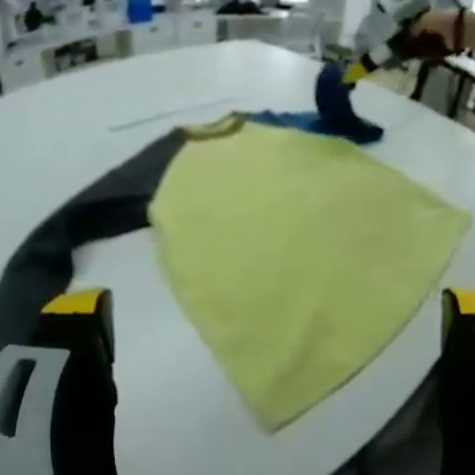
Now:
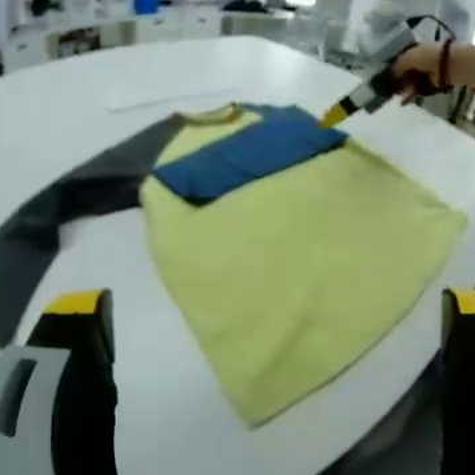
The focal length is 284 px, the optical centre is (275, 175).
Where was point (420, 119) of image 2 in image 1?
[421, 114]
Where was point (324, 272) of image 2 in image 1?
[332, 280]
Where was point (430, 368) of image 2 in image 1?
[438, 366]
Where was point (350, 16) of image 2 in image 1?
[345, 10]
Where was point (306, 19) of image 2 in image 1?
[300, 17]
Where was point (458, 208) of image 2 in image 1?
[461, 206]
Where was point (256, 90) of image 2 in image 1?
[256, 97]
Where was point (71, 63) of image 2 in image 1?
[68, 80]
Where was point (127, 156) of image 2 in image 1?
[132, 175]
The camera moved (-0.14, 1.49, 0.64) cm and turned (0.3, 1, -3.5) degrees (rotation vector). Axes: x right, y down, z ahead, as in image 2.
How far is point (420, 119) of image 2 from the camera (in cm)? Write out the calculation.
Match in image 1: (421, 114)
Lens distortion: too large to triangulate
Estimated depth ≈ 64.3 cm
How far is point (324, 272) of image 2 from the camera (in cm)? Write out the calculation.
Match in image 1: (332, 280)
Lens distortion: too large to triangulate
Estimated depth ≈ 25.1 cm
